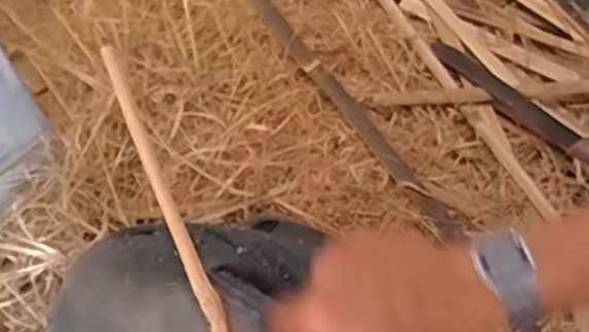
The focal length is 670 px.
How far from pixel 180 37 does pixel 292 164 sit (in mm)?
256

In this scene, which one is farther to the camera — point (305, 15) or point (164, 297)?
point (305, 15)

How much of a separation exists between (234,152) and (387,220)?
0.240 metres

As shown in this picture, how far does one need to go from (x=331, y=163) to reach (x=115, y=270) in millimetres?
573

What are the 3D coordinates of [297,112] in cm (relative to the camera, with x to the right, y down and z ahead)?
(0.6, -8.0, 100.9)

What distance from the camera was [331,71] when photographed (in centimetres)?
102.4

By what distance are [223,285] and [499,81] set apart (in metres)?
0.714

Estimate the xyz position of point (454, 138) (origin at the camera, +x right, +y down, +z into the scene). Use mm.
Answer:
(240, -41, 985)

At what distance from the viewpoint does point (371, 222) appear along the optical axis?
3.109ft

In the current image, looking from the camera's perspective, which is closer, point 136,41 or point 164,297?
point 164,297

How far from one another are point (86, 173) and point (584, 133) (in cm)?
72.1

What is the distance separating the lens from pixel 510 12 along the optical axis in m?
1.096

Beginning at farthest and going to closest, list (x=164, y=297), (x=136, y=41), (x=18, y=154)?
(x=136, y=41)
(x=18, y=154)
(x=164, y=297)

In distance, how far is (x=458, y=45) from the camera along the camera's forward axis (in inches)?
41.15

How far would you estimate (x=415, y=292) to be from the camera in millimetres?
378

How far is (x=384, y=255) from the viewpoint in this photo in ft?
1.244

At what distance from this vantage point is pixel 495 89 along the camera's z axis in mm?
995

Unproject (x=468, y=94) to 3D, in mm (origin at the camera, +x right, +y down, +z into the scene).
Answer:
(266, -109, 1003)

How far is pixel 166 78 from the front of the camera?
996 millimetres

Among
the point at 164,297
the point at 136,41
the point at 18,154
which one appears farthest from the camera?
the point at 136,41

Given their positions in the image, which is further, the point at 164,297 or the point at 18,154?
the point at 18,154

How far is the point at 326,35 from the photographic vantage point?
1.034m

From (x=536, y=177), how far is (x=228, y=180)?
0.453m
